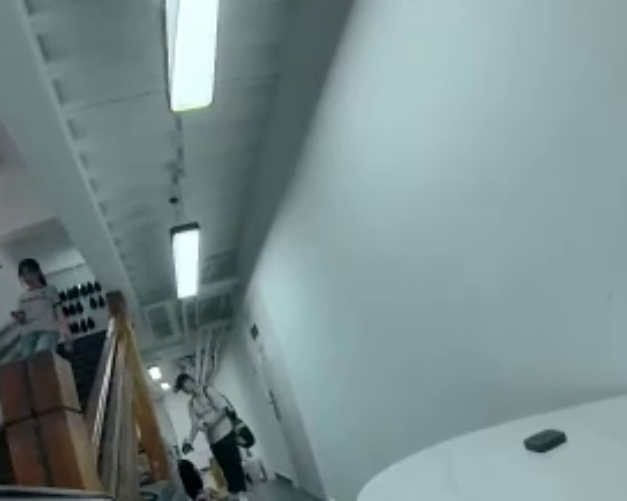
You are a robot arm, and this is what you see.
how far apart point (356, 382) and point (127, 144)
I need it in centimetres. 190.5cm.
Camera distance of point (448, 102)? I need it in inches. 42.8in.
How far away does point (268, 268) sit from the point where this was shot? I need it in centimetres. 285.4cm.
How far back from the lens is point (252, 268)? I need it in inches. 127.7in.
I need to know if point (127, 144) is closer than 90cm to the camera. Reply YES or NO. NO.
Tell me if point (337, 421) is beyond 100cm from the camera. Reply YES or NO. YES.
